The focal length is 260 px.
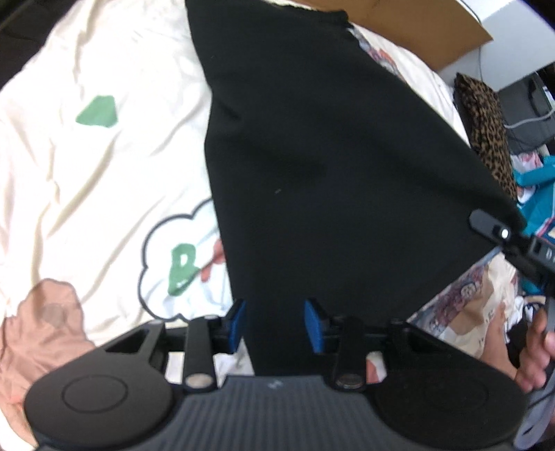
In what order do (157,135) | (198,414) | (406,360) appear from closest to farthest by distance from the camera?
(198,414) → (406,360) → (157,135)

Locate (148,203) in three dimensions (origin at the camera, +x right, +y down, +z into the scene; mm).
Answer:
(-101, -30, 187)

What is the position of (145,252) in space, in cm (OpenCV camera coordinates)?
(-10.1, 1.0, 18.4)

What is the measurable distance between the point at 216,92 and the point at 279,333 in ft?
0.768

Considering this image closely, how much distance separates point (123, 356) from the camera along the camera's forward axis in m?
0.060

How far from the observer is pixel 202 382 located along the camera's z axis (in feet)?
0.184

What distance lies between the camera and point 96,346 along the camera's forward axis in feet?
0.512

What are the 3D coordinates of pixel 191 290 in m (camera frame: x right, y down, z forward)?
(-0.067, 0.040, 0.198)

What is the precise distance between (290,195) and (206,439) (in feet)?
0.662

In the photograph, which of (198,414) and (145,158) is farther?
(145,158)

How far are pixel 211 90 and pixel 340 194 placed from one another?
163 mm

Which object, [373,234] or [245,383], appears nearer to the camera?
[245,383]

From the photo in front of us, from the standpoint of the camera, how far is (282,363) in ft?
0.690

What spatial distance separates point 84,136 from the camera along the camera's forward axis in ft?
0.566

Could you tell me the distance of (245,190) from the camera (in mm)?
216

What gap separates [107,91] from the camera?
0.183 meters

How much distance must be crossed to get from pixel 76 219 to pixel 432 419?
241 millimetres

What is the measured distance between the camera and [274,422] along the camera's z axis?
4.3 cm

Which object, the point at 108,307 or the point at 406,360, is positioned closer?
the point at 406,360

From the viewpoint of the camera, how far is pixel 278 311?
0.702 feet

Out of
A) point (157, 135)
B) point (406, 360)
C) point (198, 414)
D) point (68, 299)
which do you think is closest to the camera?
point (198, 414)

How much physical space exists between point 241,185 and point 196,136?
0.062m

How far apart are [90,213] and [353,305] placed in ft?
0.796
